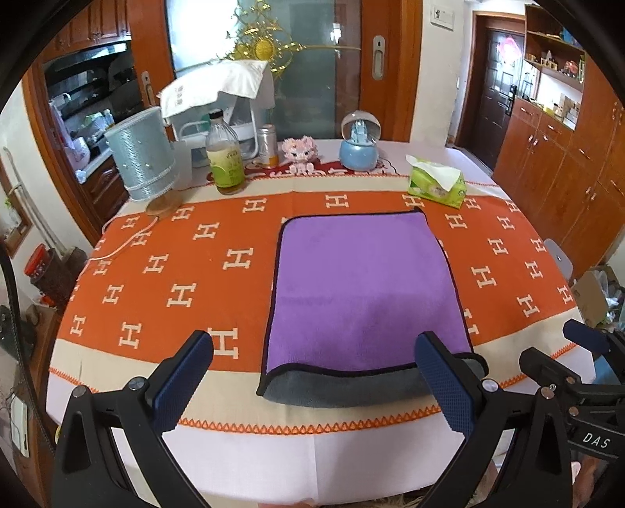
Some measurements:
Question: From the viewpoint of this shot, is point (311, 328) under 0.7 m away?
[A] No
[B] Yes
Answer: B

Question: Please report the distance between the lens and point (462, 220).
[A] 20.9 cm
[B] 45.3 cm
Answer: B

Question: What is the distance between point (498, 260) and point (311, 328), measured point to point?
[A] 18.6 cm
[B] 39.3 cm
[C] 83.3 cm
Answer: B

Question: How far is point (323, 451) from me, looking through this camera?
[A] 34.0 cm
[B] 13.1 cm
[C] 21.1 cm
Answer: C

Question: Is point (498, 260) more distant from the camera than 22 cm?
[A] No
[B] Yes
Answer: B

